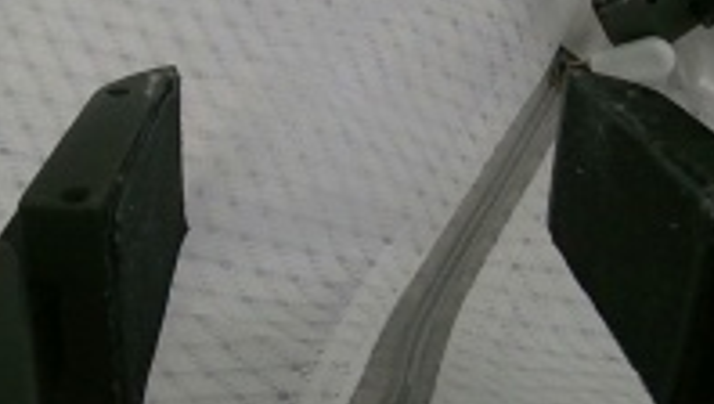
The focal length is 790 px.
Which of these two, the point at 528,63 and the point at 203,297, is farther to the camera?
the point at 528,63

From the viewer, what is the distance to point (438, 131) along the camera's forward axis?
0.184 meters

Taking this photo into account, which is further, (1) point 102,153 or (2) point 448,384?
(2) point 448,384

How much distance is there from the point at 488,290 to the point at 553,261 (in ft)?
0.067

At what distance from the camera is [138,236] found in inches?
3.27

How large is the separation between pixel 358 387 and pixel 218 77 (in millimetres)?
70

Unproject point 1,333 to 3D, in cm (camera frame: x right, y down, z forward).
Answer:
(-2.9, 1.1, 6.2)

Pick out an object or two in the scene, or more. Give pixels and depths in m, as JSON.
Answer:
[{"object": "zipper", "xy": [430, 301], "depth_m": 0.172}]

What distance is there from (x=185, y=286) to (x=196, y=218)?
1.4cm

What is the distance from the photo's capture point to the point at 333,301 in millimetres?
162

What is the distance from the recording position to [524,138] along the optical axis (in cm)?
19.5

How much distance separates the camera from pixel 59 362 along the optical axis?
7.7 cm

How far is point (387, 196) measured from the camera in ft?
0.571

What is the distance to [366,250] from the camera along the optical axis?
0.552 feet

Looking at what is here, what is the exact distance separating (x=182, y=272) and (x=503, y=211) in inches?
3.03

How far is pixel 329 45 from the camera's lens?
179 mm

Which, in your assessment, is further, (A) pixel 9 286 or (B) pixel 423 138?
(B) pixel 423 138

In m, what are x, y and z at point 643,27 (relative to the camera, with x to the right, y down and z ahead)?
(0.065, -0.040, 0.182)
